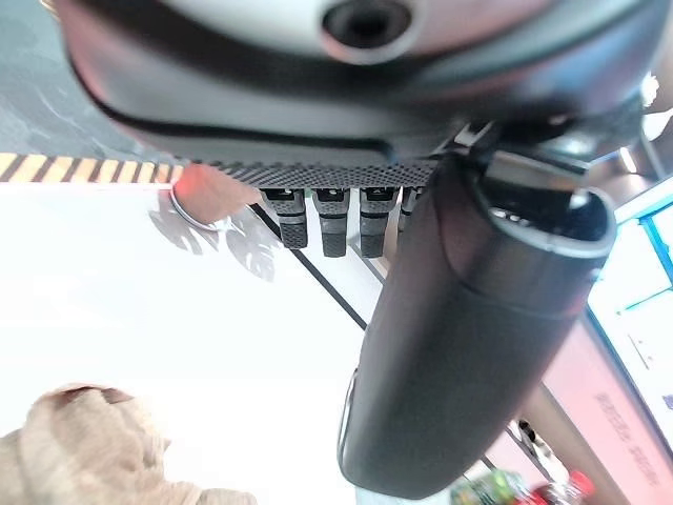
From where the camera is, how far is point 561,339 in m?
0.06

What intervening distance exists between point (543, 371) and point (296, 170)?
7.2 centimetres

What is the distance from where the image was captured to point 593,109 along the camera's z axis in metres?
0.05

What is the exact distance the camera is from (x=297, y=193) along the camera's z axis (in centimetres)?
12.4

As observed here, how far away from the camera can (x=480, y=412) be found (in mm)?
70

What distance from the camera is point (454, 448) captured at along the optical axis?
0.08 metres

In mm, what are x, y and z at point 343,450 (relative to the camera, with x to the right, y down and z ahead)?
(-3, 56, 96)

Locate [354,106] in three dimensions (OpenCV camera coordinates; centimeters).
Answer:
(0.0, -2.5, 5.0)

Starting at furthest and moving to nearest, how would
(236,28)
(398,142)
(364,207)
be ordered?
(364,207), (398,142), (236,28)

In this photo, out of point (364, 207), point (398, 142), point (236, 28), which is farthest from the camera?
point (364, 207)

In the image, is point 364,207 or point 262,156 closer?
point 262,156

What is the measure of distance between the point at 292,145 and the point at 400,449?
75 millimetres

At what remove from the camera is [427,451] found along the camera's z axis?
7.8cm

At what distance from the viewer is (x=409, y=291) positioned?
0.07 meters

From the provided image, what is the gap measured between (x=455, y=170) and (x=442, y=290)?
2.4cm

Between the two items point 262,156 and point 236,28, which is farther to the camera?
point 262,156

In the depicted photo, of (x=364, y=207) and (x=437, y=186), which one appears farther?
(x=364, y=207)

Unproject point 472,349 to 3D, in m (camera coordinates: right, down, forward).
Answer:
(0.024, 0.017, 0.063)

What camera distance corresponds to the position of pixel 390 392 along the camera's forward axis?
0.07 metres

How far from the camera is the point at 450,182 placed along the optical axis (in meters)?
0.06

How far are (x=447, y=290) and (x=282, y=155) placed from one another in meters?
0.04

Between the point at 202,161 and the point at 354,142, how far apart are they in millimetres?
33

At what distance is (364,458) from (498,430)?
0.04 metres
